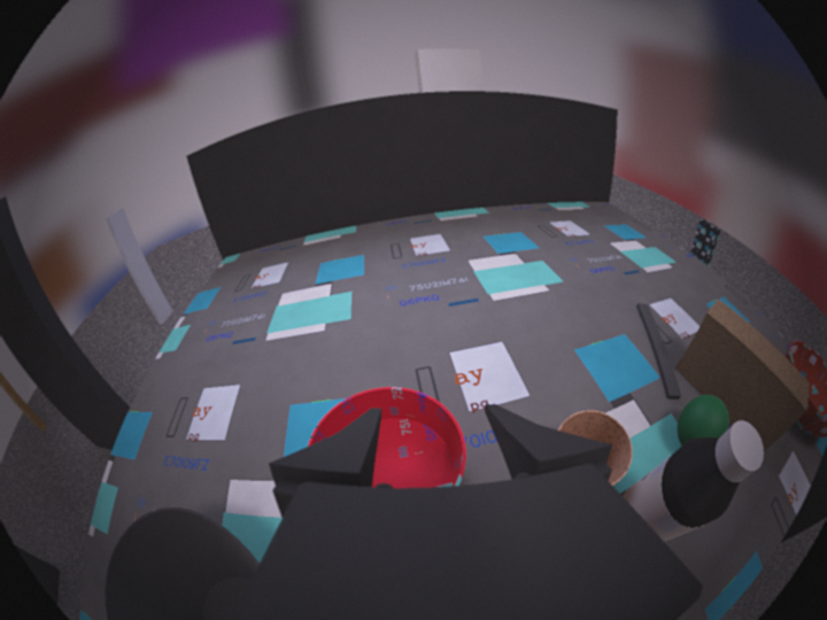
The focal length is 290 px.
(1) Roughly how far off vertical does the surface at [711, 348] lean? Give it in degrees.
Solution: 0 deg
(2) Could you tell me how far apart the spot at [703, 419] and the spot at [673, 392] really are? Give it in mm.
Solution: 76 millimeters
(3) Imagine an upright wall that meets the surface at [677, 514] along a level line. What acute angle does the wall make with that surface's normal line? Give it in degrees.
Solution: 90 deg
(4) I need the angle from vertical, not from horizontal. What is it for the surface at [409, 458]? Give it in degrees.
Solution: 90 deg
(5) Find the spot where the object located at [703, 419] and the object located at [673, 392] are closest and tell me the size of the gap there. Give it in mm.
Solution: 27 millimeters
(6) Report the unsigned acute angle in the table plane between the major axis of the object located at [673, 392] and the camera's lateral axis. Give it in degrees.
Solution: 71 deg
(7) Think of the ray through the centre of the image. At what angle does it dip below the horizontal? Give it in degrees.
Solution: 38 deg
